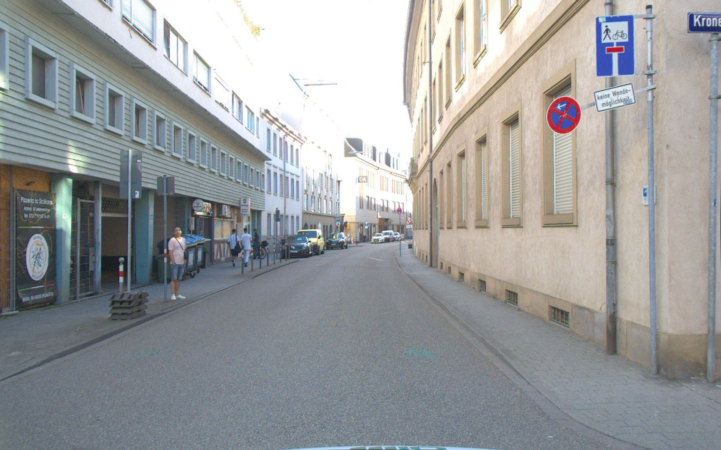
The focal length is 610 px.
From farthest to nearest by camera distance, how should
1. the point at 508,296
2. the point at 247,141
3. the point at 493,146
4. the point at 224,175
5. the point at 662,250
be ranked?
the point at 247,141, the point at 224,175, the point at 493,146, the point at 508,296, the point at 662,250

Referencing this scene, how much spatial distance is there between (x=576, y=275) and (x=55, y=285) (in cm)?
1169

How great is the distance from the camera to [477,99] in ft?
52.6

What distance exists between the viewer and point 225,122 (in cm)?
3159

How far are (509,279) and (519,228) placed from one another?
1.29 metres

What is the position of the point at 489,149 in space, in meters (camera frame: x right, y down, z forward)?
(3.04, -1.70, 14.94)

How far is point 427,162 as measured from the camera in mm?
30592

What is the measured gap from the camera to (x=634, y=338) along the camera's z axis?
7.42 metres

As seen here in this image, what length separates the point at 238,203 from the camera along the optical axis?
33795 millimetres

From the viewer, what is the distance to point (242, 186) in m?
34.7

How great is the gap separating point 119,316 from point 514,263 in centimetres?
790

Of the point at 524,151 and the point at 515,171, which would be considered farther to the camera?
the point at 515,171

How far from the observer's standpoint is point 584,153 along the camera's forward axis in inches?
353

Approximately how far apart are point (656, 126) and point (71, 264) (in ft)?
44.0

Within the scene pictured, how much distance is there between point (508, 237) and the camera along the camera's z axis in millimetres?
13392

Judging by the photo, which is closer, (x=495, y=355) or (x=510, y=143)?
(x=495, y=355)

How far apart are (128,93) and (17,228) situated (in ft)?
20.9

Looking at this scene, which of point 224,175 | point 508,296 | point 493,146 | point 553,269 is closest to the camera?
point 553,269

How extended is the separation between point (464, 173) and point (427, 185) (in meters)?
12.4

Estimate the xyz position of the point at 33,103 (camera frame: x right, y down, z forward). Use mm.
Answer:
(-7000, -2364, 12772)

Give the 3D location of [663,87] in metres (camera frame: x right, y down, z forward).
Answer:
(3.28, -1.42, 6.70)

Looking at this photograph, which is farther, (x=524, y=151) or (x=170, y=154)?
(x=170, y=154)

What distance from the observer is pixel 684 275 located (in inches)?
258
